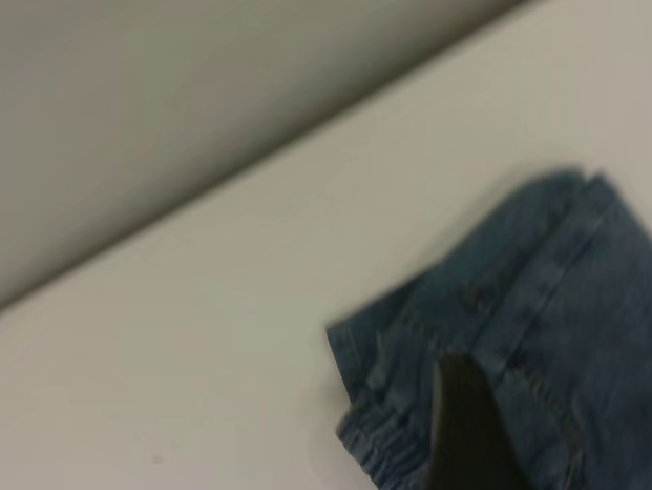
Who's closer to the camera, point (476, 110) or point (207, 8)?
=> Point (207, 8).
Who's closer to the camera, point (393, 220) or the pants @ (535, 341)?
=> The pants @ (535, 341).
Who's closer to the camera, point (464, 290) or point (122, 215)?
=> Point (464, 290).
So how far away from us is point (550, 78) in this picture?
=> ~505 mm.
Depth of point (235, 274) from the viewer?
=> ~517 mm.
